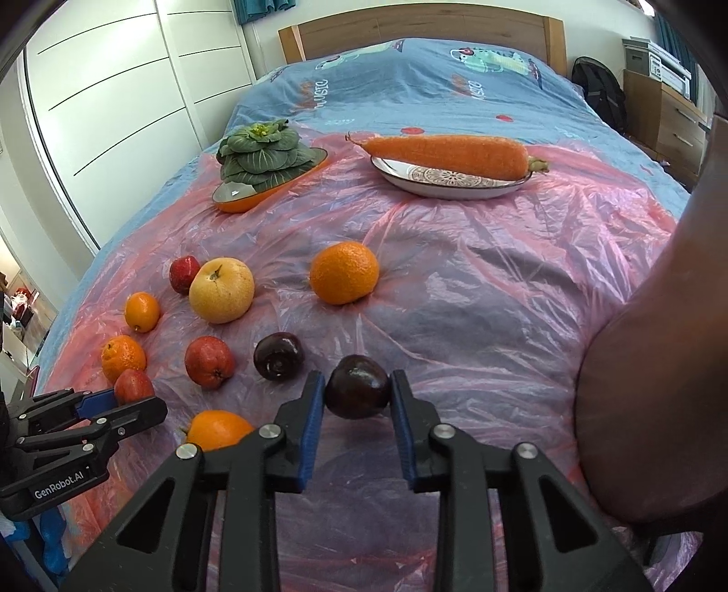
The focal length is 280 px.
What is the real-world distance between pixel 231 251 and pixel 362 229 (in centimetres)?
12.4

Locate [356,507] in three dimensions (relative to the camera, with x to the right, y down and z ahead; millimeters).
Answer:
(0, 90, 102)

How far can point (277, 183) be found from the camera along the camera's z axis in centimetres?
31.1

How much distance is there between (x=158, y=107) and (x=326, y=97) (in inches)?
28.88

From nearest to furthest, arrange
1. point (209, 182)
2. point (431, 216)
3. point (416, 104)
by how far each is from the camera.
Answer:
point (431, 216) < point (209, 182) < point (416, 104)

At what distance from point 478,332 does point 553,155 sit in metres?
0.325

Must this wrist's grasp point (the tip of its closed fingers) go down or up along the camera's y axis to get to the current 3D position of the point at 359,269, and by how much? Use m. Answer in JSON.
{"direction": "up", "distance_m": 0.059}

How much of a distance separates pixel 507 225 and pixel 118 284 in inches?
17.23

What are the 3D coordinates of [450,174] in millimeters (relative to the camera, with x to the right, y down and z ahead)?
(102, -142, 267)

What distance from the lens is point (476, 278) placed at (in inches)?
6.27

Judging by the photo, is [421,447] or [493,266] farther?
[493,266]

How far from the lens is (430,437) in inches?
2.99

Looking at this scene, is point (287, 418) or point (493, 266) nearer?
point (287, 418)

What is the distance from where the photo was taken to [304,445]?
0.075m

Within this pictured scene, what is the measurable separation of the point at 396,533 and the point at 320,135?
0.487m

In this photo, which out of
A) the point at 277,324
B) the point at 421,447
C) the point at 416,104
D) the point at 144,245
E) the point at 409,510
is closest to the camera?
the point at 421,447

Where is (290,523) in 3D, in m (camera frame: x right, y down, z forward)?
(-0.031, 0.103, 0.101)

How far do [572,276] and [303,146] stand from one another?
35.2 cm

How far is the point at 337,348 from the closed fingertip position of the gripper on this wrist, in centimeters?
3.3

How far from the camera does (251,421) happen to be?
0.139 meters

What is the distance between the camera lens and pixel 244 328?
0.611 ft

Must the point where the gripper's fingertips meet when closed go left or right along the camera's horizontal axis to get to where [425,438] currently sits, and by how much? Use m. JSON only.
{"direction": "right", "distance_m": 0.020}

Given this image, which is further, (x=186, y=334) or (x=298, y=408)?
(x=186, y=334)

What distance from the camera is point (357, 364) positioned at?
0.114 m

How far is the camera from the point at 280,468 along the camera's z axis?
0.066 meters

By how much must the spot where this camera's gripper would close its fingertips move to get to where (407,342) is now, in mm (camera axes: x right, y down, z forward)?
(27, -16, 21)

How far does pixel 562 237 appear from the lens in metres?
0.166
